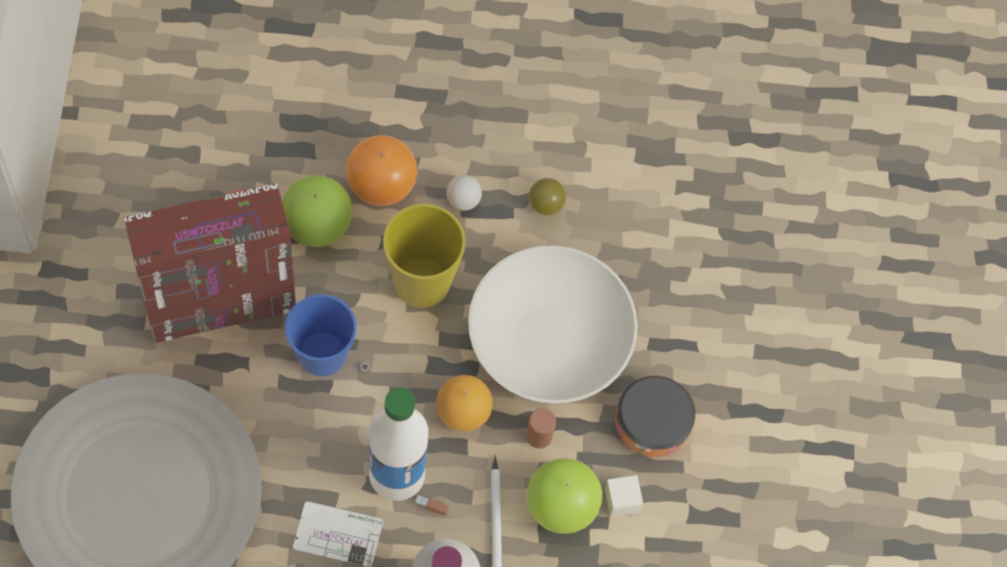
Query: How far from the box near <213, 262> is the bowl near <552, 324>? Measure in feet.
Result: Roughly 1.3ft
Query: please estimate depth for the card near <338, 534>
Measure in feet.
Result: Roughly 7.6ft
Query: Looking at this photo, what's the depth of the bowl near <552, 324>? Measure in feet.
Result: Roughly 7.9ft
